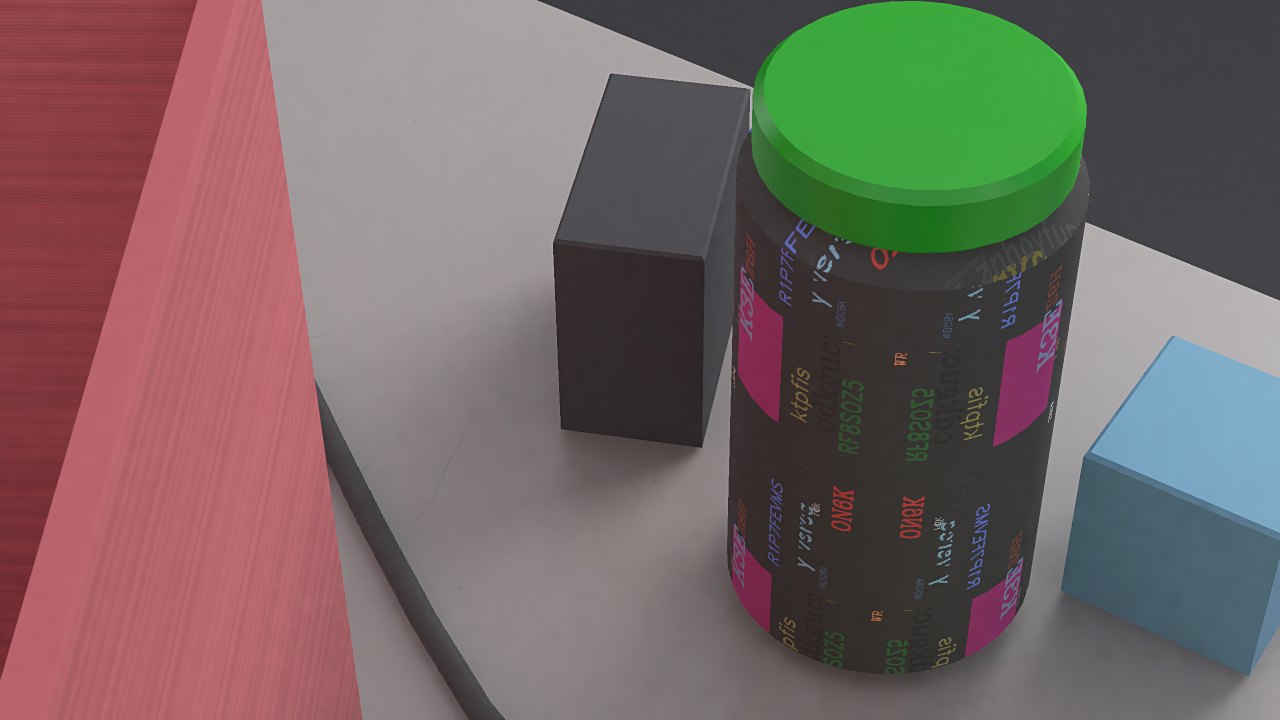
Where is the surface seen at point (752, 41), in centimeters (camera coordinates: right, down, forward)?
(8.1, -23.0, 173.1)

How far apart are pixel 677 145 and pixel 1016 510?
0.412 ft

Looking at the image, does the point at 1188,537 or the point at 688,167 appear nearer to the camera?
the point at 1188,537

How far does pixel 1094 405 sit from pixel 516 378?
142mm

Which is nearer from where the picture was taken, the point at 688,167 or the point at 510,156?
the point at 688,167

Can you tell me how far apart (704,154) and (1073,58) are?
47.34 inches

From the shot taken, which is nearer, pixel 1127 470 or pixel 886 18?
pixel 886 18

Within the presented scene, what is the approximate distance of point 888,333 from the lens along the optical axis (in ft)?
1.47

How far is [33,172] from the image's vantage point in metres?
0.37

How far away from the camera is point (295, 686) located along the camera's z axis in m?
0.39

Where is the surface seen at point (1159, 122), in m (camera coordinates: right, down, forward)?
(0.360, -0.164, 1.658)

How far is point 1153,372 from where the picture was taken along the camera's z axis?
527 mm

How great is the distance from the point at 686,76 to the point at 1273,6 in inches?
46.44

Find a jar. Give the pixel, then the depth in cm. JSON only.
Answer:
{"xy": [899, 329], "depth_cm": 44.7}

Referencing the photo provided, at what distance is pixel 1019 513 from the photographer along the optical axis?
19.62 inches

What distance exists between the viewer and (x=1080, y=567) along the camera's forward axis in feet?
1.74

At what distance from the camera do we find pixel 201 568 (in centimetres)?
31.5

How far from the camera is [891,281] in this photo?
0.44 metres
